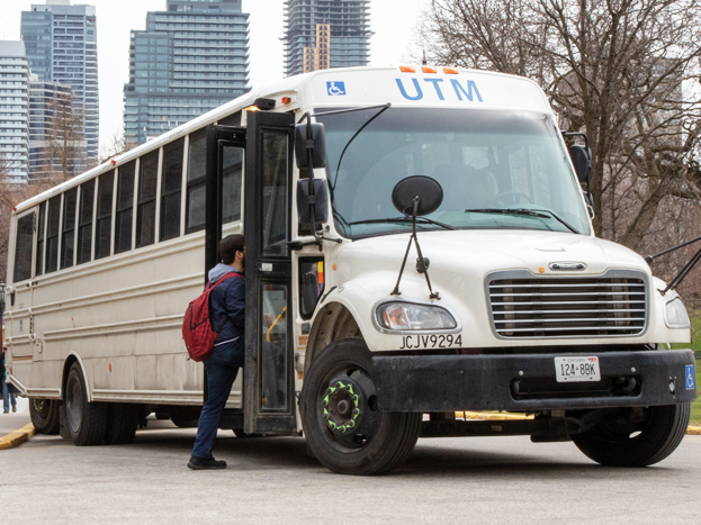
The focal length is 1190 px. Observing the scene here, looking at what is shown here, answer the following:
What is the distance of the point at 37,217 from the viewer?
15.4 m

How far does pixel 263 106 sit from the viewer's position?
30.7 ft

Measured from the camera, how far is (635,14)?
75.7ft

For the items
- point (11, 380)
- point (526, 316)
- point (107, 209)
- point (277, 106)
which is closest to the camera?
point (526, 316)

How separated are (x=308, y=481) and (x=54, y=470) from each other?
8.50ft

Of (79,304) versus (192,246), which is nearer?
(192,246)

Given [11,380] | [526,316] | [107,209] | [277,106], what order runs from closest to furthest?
1. [526,316]
2. [277,106]
3. [107,209]
4. [11,380]

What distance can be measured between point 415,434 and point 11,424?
39.4 ft

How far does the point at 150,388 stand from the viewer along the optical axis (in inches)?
450

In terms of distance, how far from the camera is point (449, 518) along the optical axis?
19.5 feet

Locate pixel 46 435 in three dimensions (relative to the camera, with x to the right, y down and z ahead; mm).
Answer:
(-3931, 2242, 15381)

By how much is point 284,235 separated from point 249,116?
0.95 metres

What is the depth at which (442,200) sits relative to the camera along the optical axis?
28.0ft

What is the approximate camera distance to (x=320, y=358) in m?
8.26

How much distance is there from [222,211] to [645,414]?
3.80 metres

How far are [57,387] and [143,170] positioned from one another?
3417 mm

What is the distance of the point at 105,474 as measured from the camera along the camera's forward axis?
8.84m

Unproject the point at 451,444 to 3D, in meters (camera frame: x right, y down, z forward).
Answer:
(1.05, 1.89, 12.35)

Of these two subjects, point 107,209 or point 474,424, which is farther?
point 107,209

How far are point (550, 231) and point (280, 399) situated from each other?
2.38 m

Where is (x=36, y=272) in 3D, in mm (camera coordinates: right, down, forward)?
(-4015, 129, 15201)

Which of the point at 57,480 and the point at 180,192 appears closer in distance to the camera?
the point at 57,480

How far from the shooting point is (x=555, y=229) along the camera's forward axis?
342 inches
